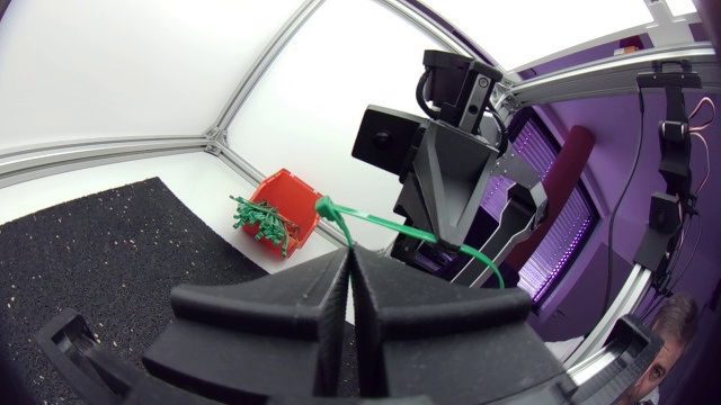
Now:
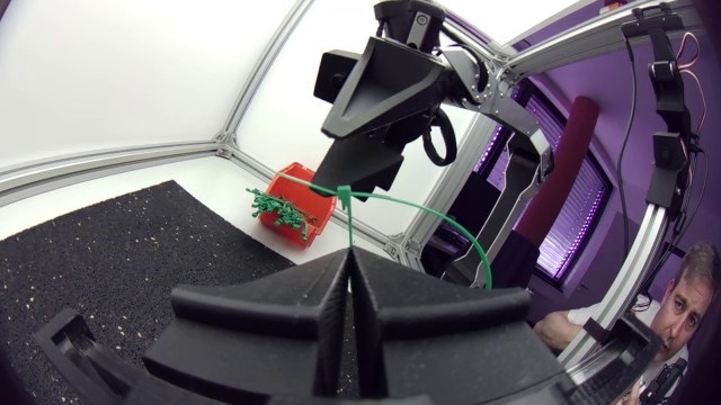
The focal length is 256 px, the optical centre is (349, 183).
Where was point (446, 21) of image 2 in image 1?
[454, 41]
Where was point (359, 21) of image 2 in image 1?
[365, 30]
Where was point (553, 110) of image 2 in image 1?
[548, 136]
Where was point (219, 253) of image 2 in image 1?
[197, 261]
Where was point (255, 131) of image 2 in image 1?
[246, 130]
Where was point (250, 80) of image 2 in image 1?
[247, 78]
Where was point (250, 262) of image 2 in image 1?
[228, 273]
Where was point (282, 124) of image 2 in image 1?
[274, 127]
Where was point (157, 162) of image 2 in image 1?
[142, 155]
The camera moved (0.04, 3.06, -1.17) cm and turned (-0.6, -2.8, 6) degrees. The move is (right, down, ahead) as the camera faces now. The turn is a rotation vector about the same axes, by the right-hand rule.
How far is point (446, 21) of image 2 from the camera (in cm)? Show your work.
Match in image 1: (454, 41)
Lens distortion: too large to triangulate
Depth by eye ~ 68.5 cm
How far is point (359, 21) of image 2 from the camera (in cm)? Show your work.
Match in image 1: (365, 30)
Lens distortion: too large to triangulate
Depth by eye ~ 73.1 cm
